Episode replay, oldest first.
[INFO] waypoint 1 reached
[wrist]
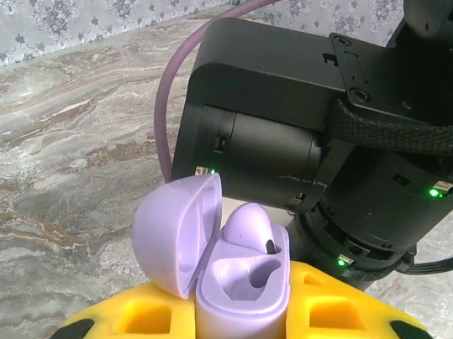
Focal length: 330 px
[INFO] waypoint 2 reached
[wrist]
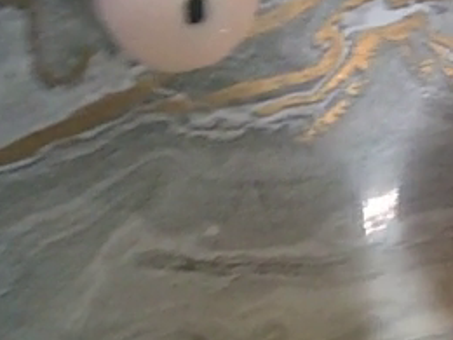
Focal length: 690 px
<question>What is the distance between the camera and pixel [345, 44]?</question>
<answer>Roughly 81 mm.</answer>
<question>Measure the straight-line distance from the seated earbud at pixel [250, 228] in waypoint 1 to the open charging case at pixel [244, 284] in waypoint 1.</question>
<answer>About 14 mm.</answer>
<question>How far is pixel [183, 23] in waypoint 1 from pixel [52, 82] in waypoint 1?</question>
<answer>roughly 282 mm</answer>
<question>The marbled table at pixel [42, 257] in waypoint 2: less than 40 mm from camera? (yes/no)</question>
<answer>no</answer>
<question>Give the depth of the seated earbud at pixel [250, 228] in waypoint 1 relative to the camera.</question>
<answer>87 mm or so.</answer>
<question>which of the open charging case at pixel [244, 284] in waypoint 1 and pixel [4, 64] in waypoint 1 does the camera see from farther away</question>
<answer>I'd go with pixel [4, 64] in waypoint 1.</answer>
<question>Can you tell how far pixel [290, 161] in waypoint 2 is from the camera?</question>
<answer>The camera is 84 mm from pixel [290, 161] in waypoint 2.</answer>
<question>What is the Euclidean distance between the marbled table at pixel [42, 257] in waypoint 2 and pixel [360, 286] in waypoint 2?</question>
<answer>roughly 41 mm</answer>
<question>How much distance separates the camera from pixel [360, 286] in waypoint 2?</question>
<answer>Estimated at 93 mm.</answer>
